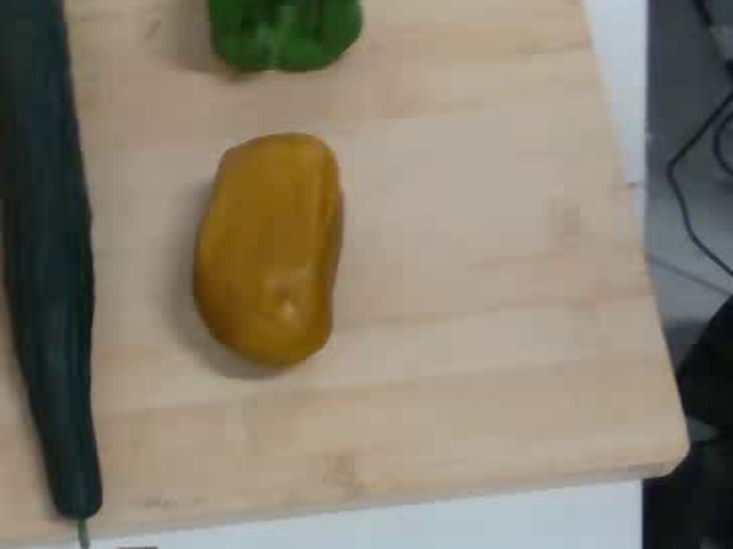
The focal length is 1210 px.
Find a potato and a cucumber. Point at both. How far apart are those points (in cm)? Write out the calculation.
Potato: at (272, 244), depth ~ 45.3 cm
Cucumber: at (41, 220), depth ~ 47.4 cm
Difference in the image plane ~ 9.0 cm
Depth difference = 47.4 - 45.3 = 2.1 cm
Total distance = sqrt(difference in the image plane**2 + depth difference**2) = sqrt(9.0**2 + 2.1**2) = 9.2 cm
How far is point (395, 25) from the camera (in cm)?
53.4
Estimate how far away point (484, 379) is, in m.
0.473
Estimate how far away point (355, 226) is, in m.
0.498
